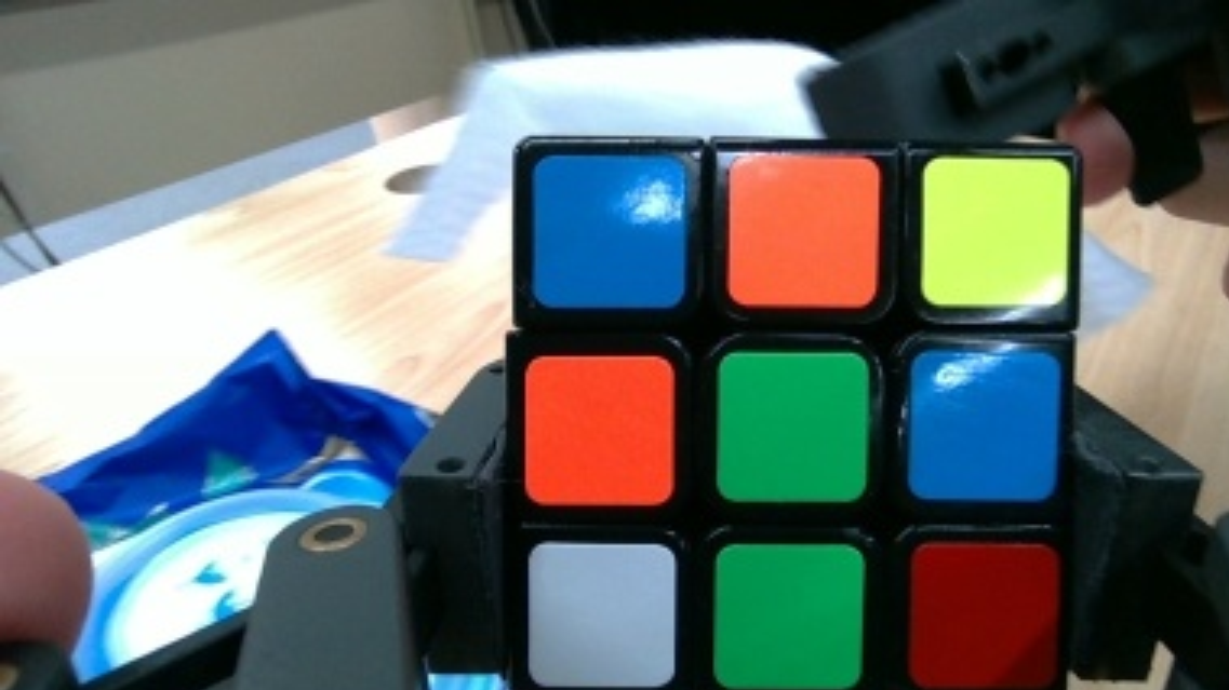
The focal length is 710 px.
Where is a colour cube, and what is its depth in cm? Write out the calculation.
Position in the image: (789, 345)
Edge pixels: (509, 418), (1067, 425)
Apparent span = √((1067 - 509)² + (425 - 418)²) = 558 px
Actual span ≈ 5.9 cm
Distance = focal length · actual span / apparent span = 710 · 5.9 / 558 = 7.5 cm
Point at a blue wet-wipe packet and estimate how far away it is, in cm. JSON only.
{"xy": [283, 445], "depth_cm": 23.6}
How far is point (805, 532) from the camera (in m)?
0.074
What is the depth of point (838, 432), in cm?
7.4
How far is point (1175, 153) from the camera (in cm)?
13.4
